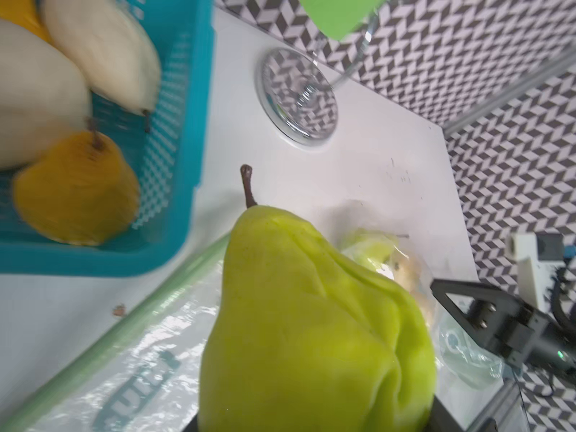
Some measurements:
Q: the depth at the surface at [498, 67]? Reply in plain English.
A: The camera is 56.3 centimeters from the surface at [498, 67].
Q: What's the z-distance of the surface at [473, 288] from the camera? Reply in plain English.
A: I'd estimate 26.5 centimeters.
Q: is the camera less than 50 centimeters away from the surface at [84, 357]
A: Yes
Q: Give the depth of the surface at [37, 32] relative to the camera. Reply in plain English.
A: About 19.9 centimeters from the camera.
